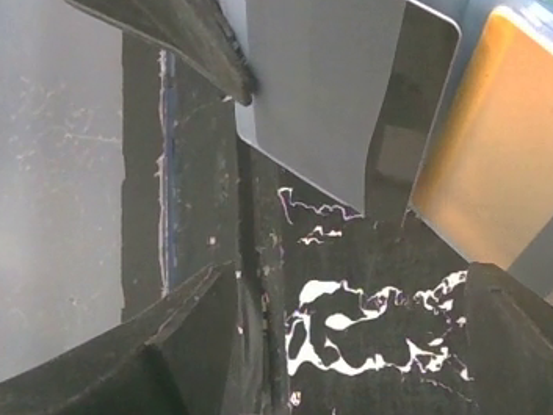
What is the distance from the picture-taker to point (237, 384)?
0.338 metres

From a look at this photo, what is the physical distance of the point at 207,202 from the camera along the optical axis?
373mm

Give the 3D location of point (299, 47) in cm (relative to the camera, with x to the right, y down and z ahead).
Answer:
(0.6, -3.9, 16.7)

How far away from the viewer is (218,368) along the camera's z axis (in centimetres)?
13.4

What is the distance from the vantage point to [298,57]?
16.9 centimetres

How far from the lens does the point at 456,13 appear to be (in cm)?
13.5

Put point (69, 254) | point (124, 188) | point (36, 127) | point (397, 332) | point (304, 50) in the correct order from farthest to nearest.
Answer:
1. point (36, 127)
2. point (69, 254)
3. point (124, 188)
4. point (397, 332)
5. point (304, 50)

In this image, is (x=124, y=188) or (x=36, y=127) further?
(x=36, y=127)

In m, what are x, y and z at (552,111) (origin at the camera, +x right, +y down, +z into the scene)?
(0.057, -0.020, 0.134)

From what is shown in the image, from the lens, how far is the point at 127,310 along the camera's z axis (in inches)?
16.69

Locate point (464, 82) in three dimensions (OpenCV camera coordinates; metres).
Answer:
(0.042, -0.028, 0.148)

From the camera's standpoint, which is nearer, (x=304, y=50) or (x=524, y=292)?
(x=524, y=292)

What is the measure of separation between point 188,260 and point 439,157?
23.0 centimetres

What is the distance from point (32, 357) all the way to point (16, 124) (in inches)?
8.55

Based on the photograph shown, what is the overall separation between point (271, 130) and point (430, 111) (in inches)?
2.43

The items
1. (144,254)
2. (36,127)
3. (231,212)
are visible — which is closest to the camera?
(231,212)

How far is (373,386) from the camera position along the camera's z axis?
262 mm

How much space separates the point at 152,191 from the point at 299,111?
24.2 cm

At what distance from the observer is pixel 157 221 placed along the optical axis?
0.407m

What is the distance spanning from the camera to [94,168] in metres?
0.489

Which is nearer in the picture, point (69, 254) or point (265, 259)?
point (265, 259)

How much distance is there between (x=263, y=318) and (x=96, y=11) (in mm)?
165

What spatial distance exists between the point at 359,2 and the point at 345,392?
17.7 centimetres
